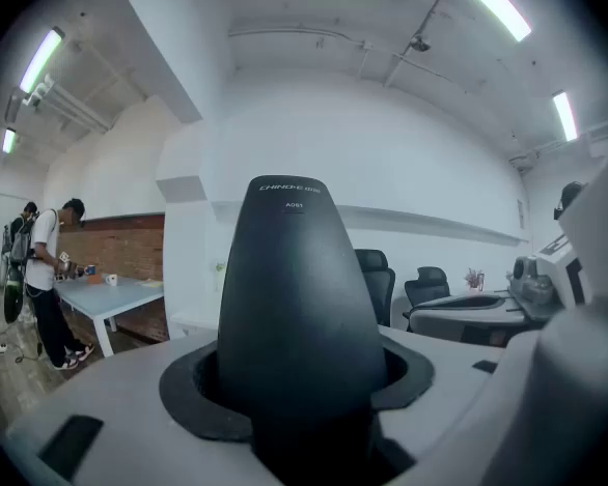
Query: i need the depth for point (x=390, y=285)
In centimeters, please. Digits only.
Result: 112.1
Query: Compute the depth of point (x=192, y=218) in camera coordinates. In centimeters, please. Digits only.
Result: 100.4
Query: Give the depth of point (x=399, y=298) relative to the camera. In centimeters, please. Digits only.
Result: 127.1
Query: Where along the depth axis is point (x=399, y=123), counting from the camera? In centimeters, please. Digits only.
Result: 119.5
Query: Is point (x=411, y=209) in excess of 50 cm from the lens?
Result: Yes
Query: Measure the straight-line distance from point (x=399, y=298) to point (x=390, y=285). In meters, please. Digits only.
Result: 0.312
